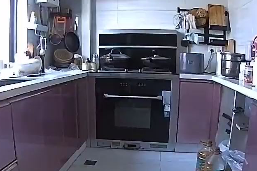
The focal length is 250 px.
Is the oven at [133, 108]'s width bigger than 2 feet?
Yes
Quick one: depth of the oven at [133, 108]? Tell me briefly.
I'd estimate 8.2 feet.
